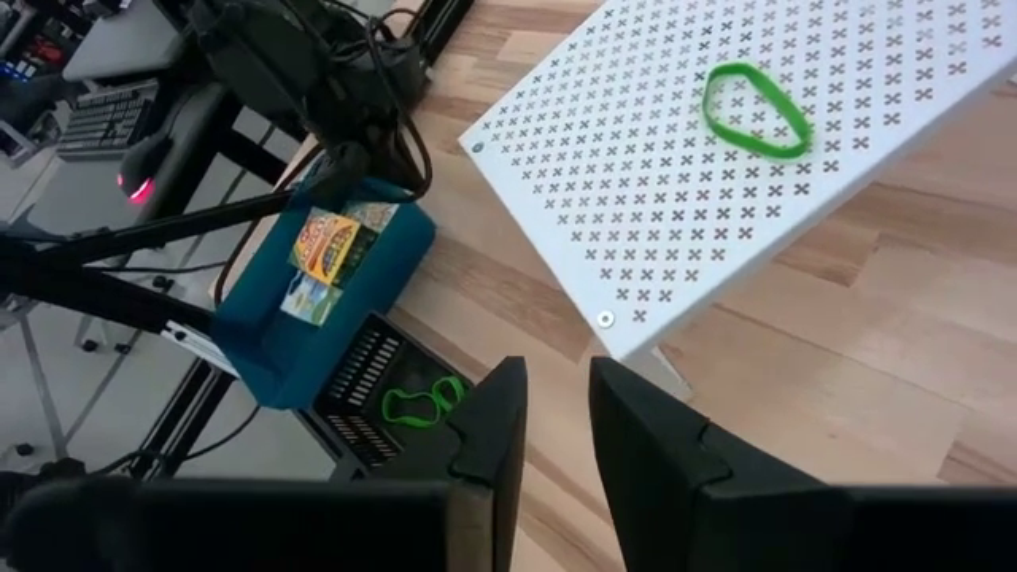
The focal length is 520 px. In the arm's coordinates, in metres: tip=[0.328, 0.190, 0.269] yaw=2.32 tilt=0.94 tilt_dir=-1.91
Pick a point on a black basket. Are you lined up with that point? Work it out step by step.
Black basket: pixel (374, 382)
Spot straight below the gripper: (762, 480)
Gap right in the picture ≈ -0.325 m
Gap up in the picture ≈ 0.101 m
Picture right, in the arm's axes = (cos(yaw), sin(yaw)) = (cos(2.32), sin(2.32)) = (-0.681, 0.732)
Picture up, in the arm's axes = (-sin(yaw), cos(yaw)) = (-0.732, -0.681)
Move = gap right × picture right + gap up × picture up = -0.325 × (-0.681, 0.732) + 0.101 × (-0.732, -0.681) = (0.147, -0.307) m
Target = tip + move = (0.328, 0.190) + (0.147, -0.307) = (0.475, -0.117) m
Distance to move = √(0.147² + (-0.307)²) = 0.340 m
Lined up (within 0.02 m)? 0.340 ≥ 0.02, so no
